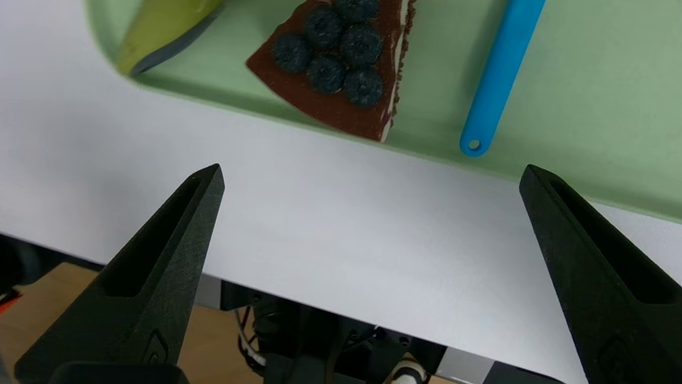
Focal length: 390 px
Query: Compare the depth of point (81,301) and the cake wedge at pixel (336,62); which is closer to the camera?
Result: Point (81,301)
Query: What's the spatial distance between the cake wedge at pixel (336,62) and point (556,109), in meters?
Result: 0.114 m
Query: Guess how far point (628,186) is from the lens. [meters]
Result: 0.201 m
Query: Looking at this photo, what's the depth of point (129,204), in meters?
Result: 0.288 m
